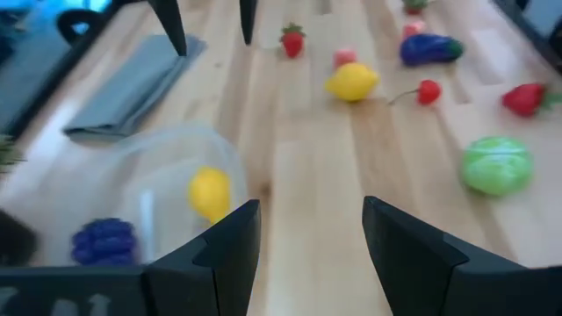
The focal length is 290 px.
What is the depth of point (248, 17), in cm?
23.1
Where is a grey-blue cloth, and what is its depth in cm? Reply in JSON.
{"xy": [126, 99], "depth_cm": 39.8}
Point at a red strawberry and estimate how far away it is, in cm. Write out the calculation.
Location: (293, 35)
Edges: (288, 57), (295, 24)
Size in pixels = sqrt((295 - 288)^2 + (57 - 24)^2) = 34 px
Actual size ≈ 4.8 cm
Distance = focal length * actual size / size in pixels = 290 * 4.8 / 34 = 40.9 cm
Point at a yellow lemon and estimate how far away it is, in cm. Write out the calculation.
Location: (354, 80)
Edges: (336, 70), (368, 95)
Size in pixels = sqrt((368 - 336)^2 + (95 - 70)^2) = 41 px
Actual size ≈ 4.8 cm
Distance = focal length * actual size / size in pixels = 290 * 4.8 / 41 = 34.0 cm
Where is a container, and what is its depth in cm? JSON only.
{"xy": [132, 189], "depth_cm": 33.0}
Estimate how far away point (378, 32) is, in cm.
43.2
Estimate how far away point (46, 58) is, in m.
2.510
